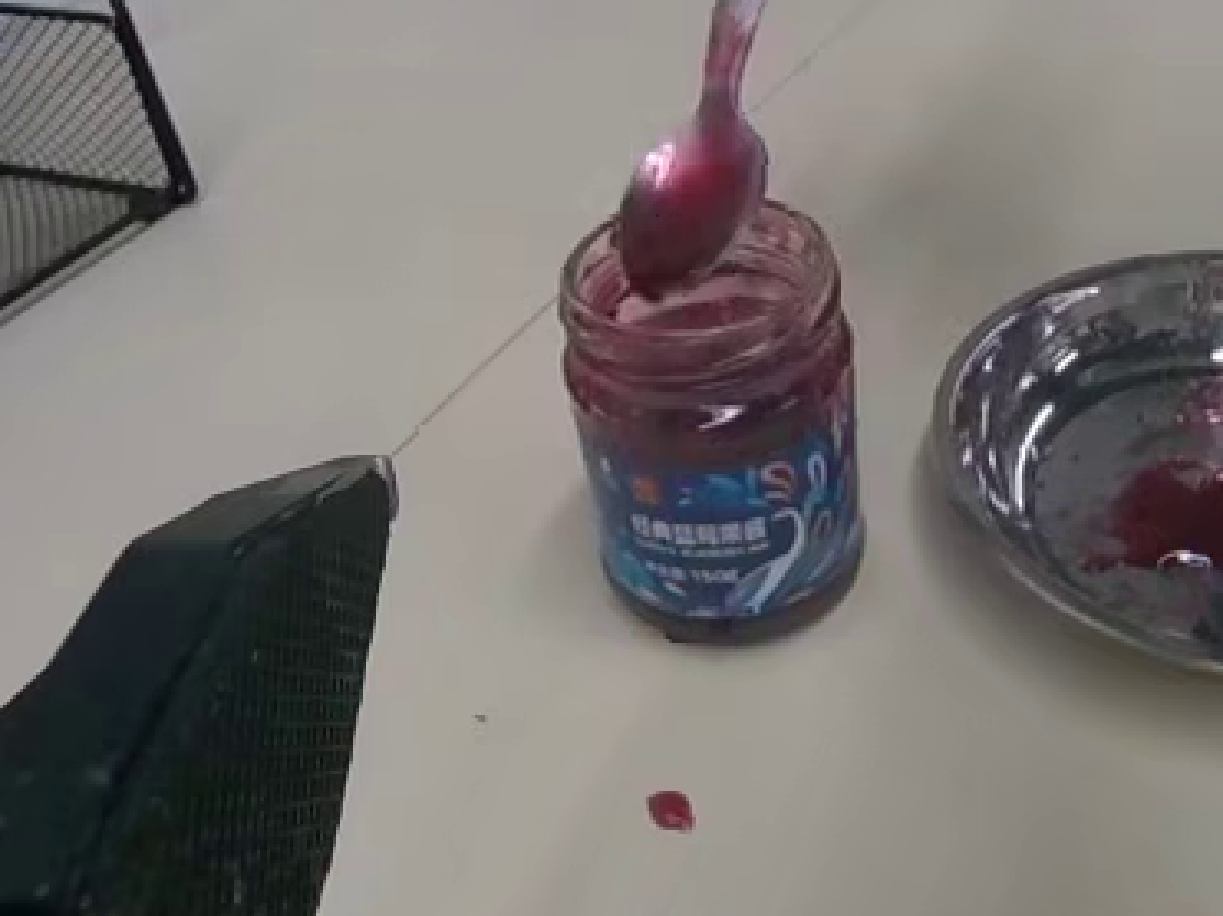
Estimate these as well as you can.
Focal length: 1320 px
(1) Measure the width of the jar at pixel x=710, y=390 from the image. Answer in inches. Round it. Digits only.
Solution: 2
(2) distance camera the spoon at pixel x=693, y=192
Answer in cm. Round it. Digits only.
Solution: 24
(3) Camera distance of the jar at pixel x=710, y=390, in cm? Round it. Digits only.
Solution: 24
